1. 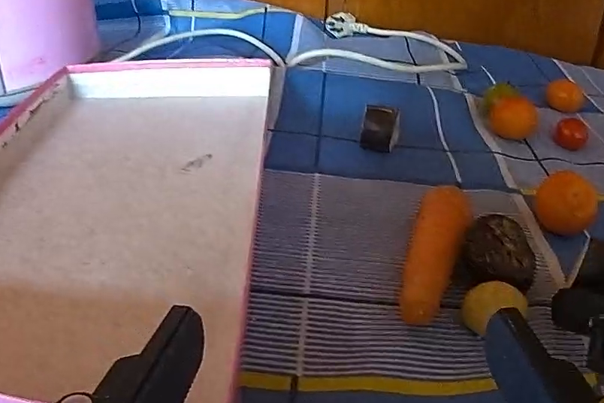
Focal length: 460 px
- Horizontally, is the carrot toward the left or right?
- right
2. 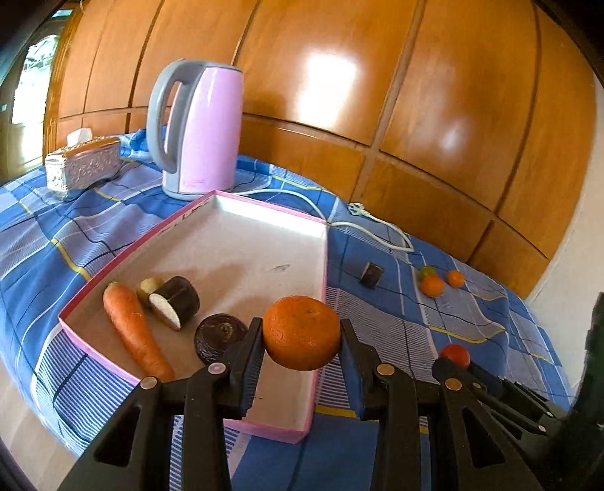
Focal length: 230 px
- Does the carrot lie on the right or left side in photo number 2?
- left
